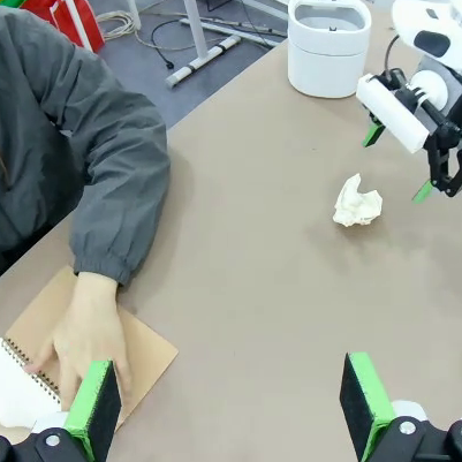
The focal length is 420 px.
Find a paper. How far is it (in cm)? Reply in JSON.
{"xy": [357, 202], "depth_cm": 53.8}
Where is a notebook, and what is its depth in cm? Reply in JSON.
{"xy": [139, 360], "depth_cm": 49.2}
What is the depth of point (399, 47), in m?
0.71
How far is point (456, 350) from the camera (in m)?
0.45
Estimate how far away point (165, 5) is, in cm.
249.3
